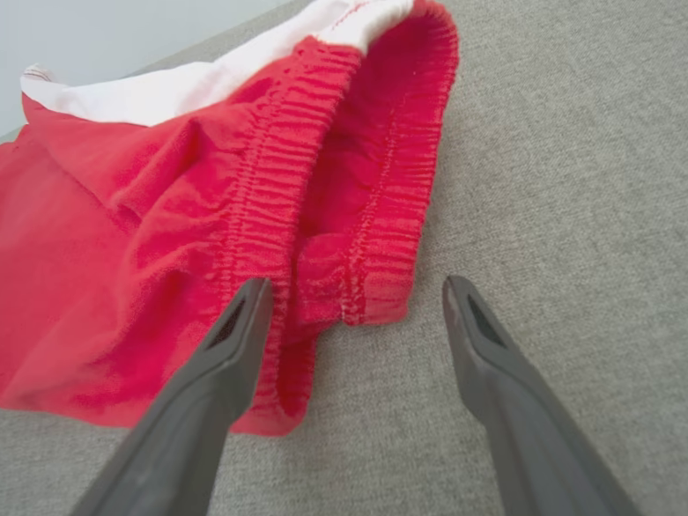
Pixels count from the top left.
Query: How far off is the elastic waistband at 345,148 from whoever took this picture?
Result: The camera is 12.4 cm from the elastic waistband at 345,148.
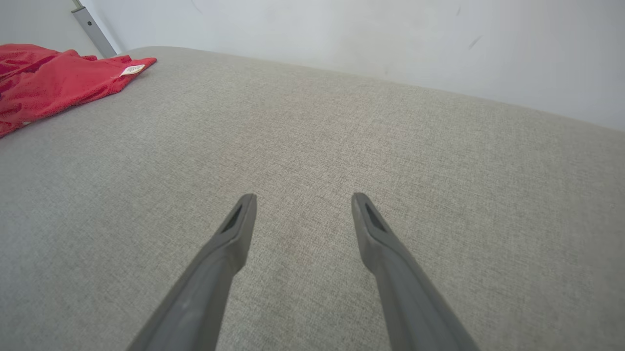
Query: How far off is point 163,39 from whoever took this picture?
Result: The camera is 65.0 cm from point 163,39.
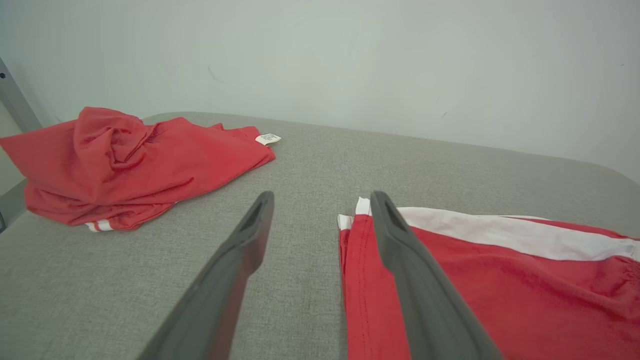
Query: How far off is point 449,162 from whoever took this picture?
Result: The camera is 38.7 cm from point 449,162.
